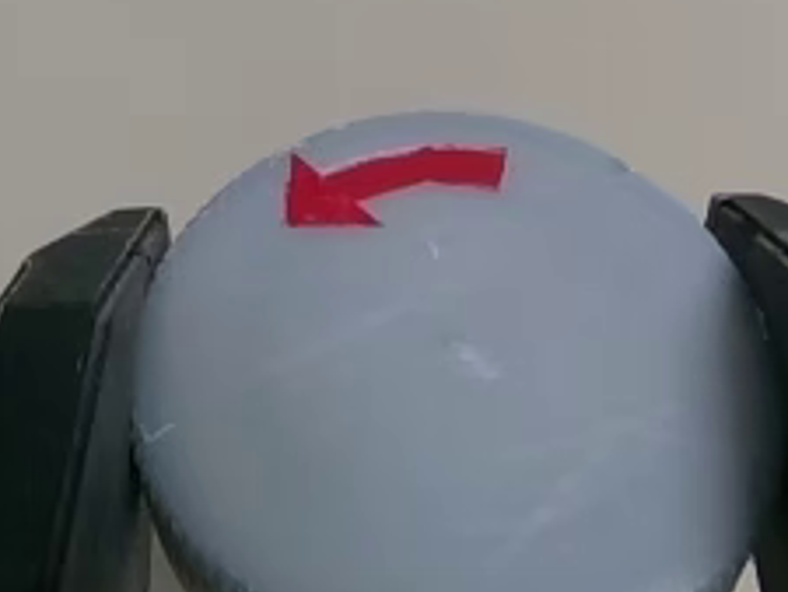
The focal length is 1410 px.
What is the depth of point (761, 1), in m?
0.260
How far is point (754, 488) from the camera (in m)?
0.104
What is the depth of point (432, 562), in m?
0.097
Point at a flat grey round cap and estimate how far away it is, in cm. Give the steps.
Pixel: (453, 432)
Edges: (138, 422), (761, 422)
Size in the image = 761 - 138 = 623 px
True size ~ 4.7 cm
Distance from the camera = focal length * true size / size in the image = 1410 * 4.7 / 623 = 10.6 cm
